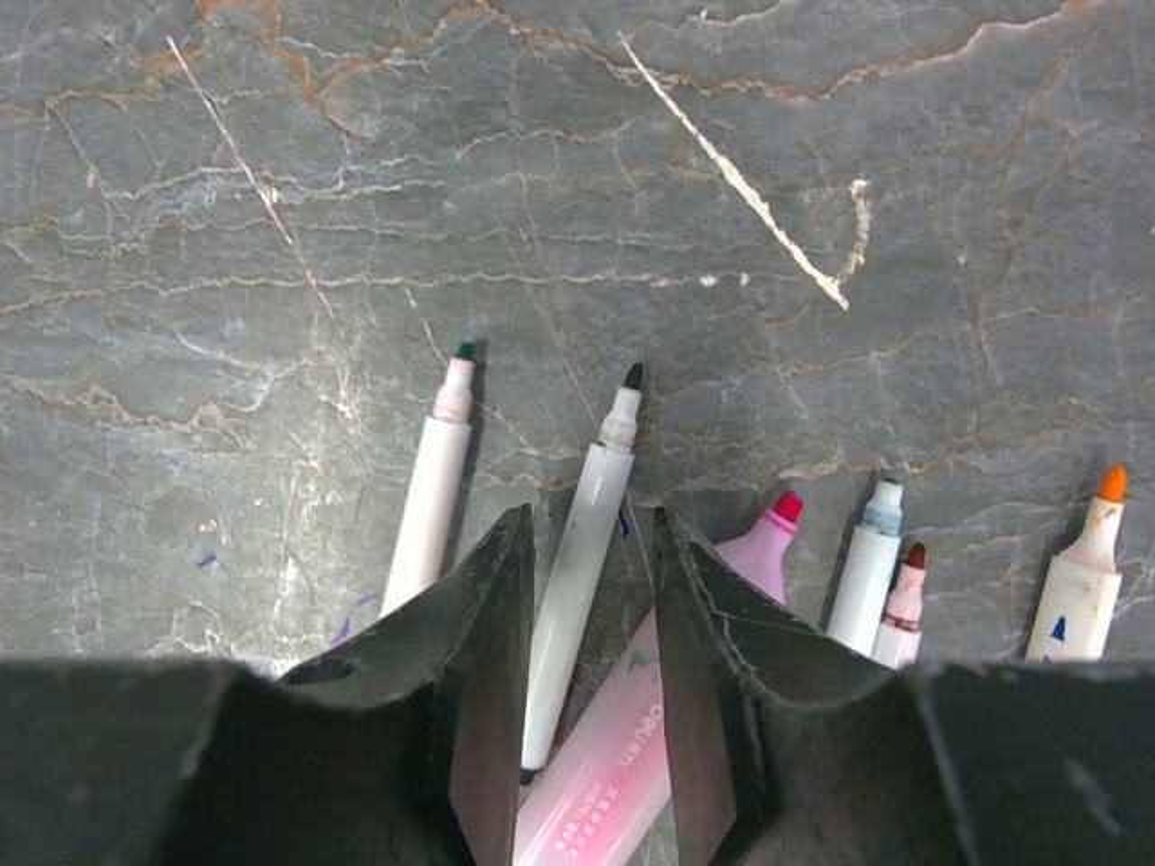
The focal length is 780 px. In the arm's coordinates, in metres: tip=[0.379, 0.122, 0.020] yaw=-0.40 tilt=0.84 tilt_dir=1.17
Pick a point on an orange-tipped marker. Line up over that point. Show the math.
Orange-tipped marker: pixel (1114, 486)
Where the gripper would land: (594, 517)
Gap right in the picture ≈ 0.101 m
Gap up in the picture ≈ 0.007 m
Picture right, in the arm's axes = (cos(yaw), sin(yaw)) = (cos(-0.40), sin(-0.40)) = (0.921, -0.389)
Picture up, in the arm's axes = (-sin(yaw), cos(yaw)) = (0.389, 0.921)
Move = gap right × picture right + gap up × picture up = 0.101 × (0.921, -0.389) + 0.007 × (0.389, 0.921) = (0.096, -0.033) m
New position = tip + move = (0.379, 0.122) + (0.096, -0.033) = (0.475, 0.089) m
Length of the move = √(0.096² + (-0.033)²) = 0.102 m
Lined up before moving (within 0.02 m)? 0.102 ≥ 0.02, so no
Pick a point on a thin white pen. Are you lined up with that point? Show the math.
Thin white pen: pixel (609, 459)
Where the gripper would land: (594, 517)
Gap right in the picture ≈ 0.003 m
Gap up in the picture ≈ 0.012 m
Picture right, in the arm's axes = (cos(yaw), sin(yaw)) = (cos(-0.40), sin(-0.40)) = (0.921, -0.389)
Picture up, in the arm's axes = (-sin(yaw), cos(yaw)) = (0.389, 0.921)
Move = gap right × picture right + gap up × picture up = 0.003 × (0.921, -0.389) + 0.012 × (0.389, 0.921) = (0.007, 0.010) m
New position = tip + move = (0.379, 0.122) + (0.007, 0.010) = (0.386, 0.132) m
Length of the move = √(0.007² + 0.010²) = 0.012 m
Lined up (within 0.02 m)? 0.012 < 0.02, so yes
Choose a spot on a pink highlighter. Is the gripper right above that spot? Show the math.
Pink highlighter: pixel (592, 807)
Where the gripper would land: (594, 517)
Gap right in the picture ≈ 0.000 m
Gap up in the picture ≈ -0.056 m
Picture right, in the arm's axes = (cos(yaw), sin(yaw)) = (cos(-0.40), sin(-0.40)) = (0.921, -0.389)
Picture up, in the arm's axes = (-sin(yaw), cos(yaw)) = (0.389, 0.921)
Move = gap right × picture right + gap up × picture up = 0.000 × (0.921, -0.389) + (-0.056) × (0.389, 0.921) = (-0.022, -0.052) m
New position = tip + move = (0.379, 0.122) + (-0.022, -0.052) = (0.357, 0.070) m
Length of the move = √((-0.022)² + (-0.052)²) = 0.056 m
Lined up (within 0.02 m)? 0.056 ≥ 0.02, so no
